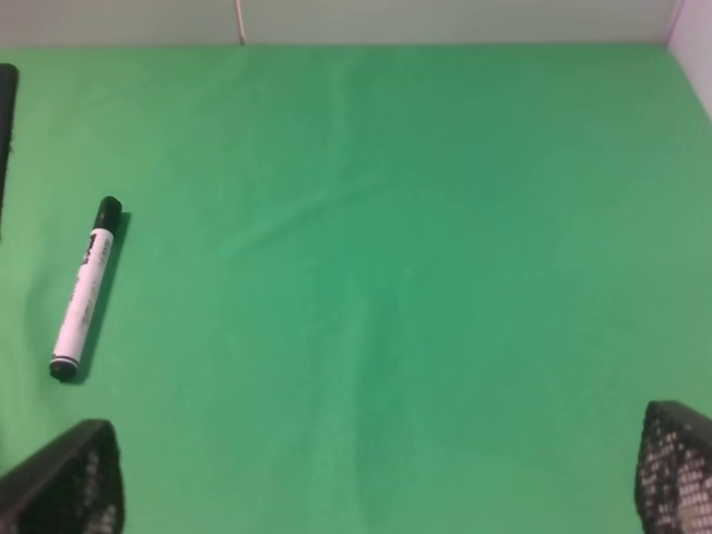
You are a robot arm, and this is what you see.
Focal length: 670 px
camera to the pen at [83, 293] distance pls
Answer in a sentence.
The pen at [83, 293] lies at roughly 0.435 m from the camera.
Can you tell if point [654, 26] is closer to the camera than point [304, 412]?
No
Give me the range from the camera to point [493, 21]. Answer in a sentence.
Along the camera's viewing axis, point [493, 21] is 0.644 m out.
How far away does point [593, 47] sit from the point where this was shot? Answer in a sentence.
The z-distance from the camera to point [593, 47] is 0.654 m.
Does the camera see point [76, 110] at a greater distance than point [201, 375]?
Yes
